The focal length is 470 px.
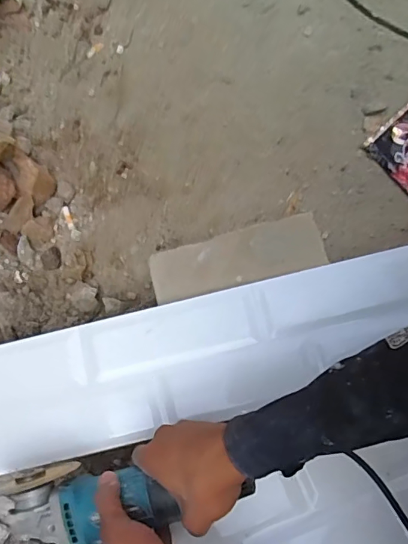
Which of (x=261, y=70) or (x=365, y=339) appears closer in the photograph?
(x=365, y=339)

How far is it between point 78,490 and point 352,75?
635mm

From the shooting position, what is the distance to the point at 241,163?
26.90 inches

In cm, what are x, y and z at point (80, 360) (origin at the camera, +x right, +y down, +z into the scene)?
(-14.4, 10.6, 54.0)

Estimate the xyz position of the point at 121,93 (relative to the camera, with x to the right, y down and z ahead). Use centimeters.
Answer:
(-11.8, -25.2, 71.5)

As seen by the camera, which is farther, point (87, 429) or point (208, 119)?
point (208, 119)

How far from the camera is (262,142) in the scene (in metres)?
0.685

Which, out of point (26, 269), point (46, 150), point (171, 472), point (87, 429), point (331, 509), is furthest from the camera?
point (46, 150)

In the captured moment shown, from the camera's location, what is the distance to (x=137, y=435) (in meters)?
0.515

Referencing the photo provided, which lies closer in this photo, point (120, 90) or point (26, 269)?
point (26, 269)

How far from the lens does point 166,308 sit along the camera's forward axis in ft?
1.804

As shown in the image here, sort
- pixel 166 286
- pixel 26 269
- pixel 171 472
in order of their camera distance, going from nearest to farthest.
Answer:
pixel 171 472 → pixel 166 286 → pixel 26 269

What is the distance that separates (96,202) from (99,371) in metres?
0.266

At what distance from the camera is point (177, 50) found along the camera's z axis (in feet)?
2.365

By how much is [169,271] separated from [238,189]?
175 millimetres

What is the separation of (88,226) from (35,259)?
0.289 ft

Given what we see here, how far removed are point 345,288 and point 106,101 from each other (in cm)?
43.7

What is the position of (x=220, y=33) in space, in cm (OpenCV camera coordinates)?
(2.4, -33.3, 71.0)

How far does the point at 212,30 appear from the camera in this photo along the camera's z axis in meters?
0.715

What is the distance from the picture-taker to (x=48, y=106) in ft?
2.359

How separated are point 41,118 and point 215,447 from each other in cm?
55.4

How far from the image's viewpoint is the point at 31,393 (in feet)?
1.748

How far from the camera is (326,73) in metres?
0.689
